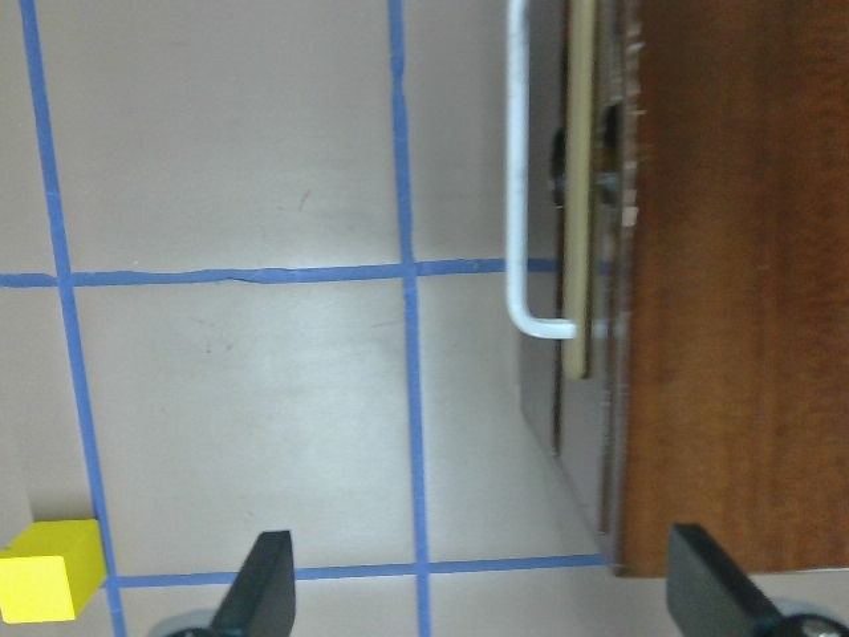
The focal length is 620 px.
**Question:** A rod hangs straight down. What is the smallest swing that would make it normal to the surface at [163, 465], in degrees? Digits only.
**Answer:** 0

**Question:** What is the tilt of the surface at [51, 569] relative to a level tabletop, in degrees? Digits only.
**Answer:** 4

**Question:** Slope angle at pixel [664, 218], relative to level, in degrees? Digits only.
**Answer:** 1

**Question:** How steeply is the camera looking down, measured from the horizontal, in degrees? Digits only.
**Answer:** 79

